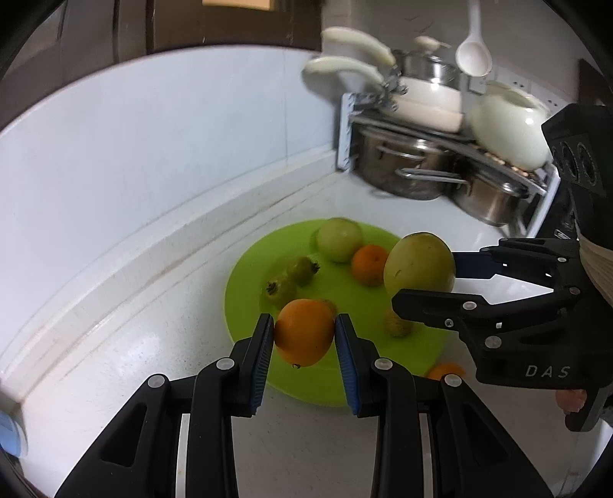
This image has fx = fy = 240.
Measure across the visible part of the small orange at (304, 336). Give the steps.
Actual size ≈ 3.5 cm
Edges: (304, 298), (304, 366)
Apparent size = 366 - 298 = 68 px
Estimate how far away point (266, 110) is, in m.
0.280
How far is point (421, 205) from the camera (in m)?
0.377
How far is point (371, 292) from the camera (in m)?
0.232
